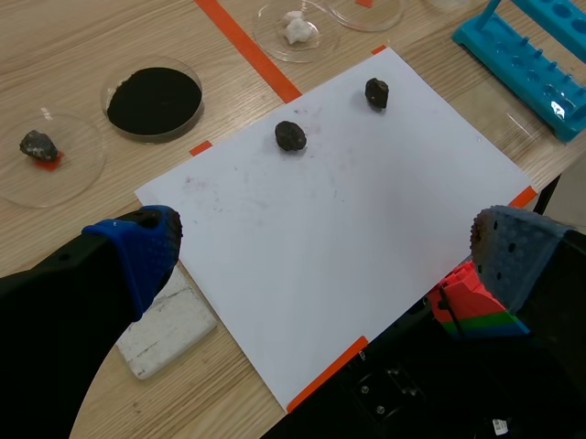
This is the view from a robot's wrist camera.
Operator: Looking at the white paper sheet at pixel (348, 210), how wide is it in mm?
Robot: 212 millimeters
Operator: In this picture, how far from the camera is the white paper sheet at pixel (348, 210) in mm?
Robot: 310 millimeters
